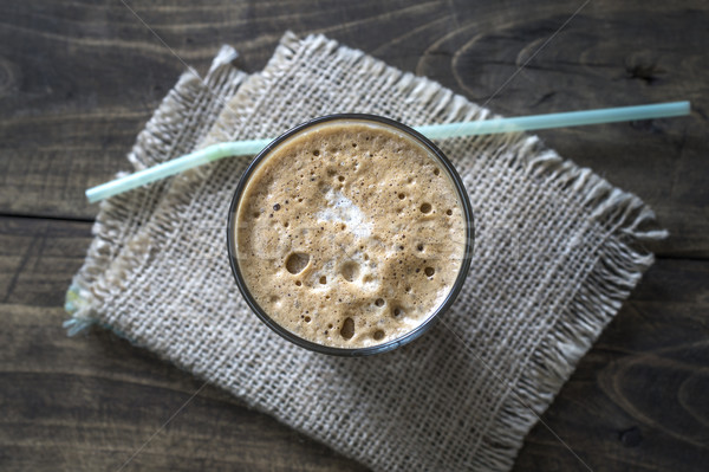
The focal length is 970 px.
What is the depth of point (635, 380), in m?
0.334
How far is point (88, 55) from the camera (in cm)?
34.6
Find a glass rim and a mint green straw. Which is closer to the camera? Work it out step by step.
Glass rim: at (369, 348), depth ≈ 28.5 cm
Mint green straw: at (427, 130), depth ≈ 32.9 cm
Compare the depths: 28.5 < 32.9
Answer: glass rim
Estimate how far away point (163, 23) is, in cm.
34.5
